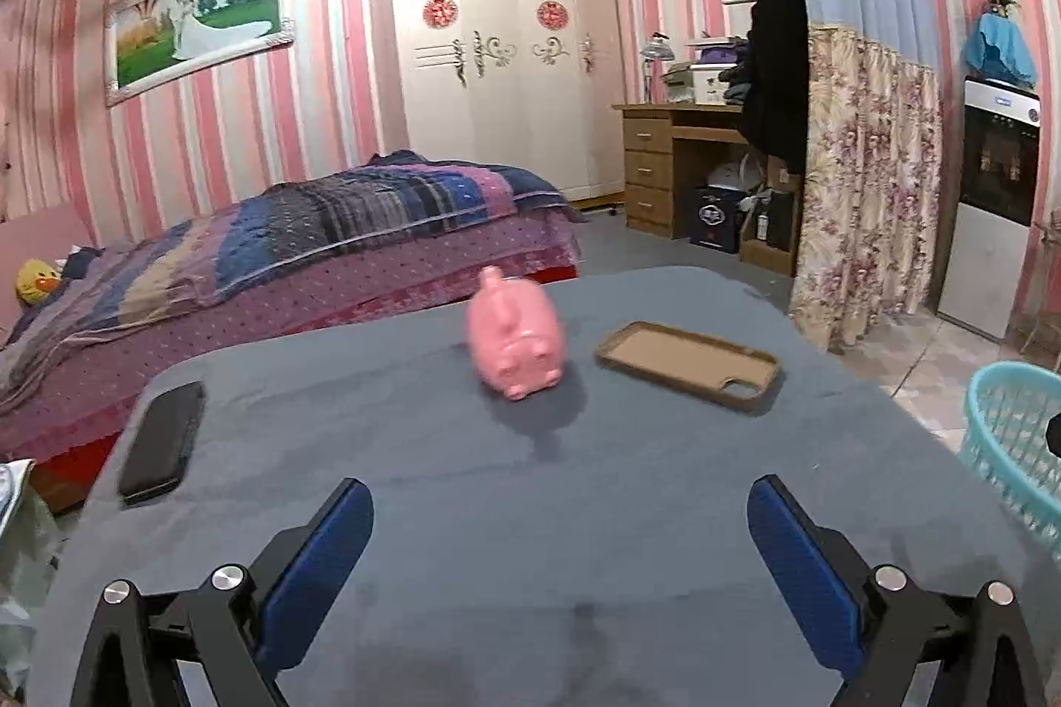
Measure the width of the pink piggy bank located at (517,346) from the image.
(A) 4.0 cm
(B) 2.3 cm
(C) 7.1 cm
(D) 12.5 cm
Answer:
(C)
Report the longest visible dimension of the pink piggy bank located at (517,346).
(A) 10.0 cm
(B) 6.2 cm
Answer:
(A)
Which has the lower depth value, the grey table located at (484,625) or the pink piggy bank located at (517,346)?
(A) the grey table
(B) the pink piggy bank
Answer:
(A)
